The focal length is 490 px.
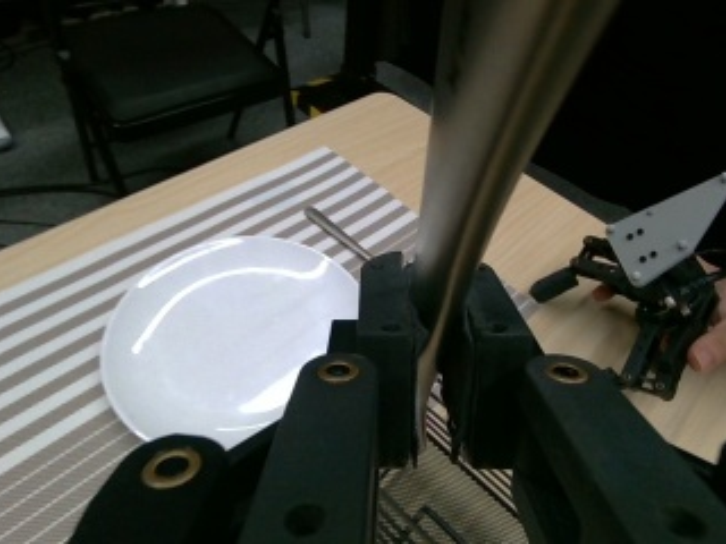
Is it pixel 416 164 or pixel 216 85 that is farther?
pixel 216 85

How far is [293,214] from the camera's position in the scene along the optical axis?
488 mm

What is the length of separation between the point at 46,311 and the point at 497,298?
0.415 meters

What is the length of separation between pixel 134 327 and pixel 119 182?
2.545 ft

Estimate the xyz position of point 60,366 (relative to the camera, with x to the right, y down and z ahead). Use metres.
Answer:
(-0.222, 0.069, 0.369)

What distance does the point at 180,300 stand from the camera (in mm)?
405

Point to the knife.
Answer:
[482, 146]

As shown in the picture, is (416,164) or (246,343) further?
(416,164)

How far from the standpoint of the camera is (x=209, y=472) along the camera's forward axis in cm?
5.7

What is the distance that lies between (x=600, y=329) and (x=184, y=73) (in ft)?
3.115

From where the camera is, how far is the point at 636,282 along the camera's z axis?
312 mm

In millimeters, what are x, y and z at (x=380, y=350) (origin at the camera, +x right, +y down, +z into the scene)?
(3, 12, 77)

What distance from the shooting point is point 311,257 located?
1.419 feet

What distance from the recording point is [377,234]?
0.478m

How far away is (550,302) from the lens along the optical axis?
438mm

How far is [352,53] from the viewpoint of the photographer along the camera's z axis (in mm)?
1608

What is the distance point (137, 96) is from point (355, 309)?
0.792m
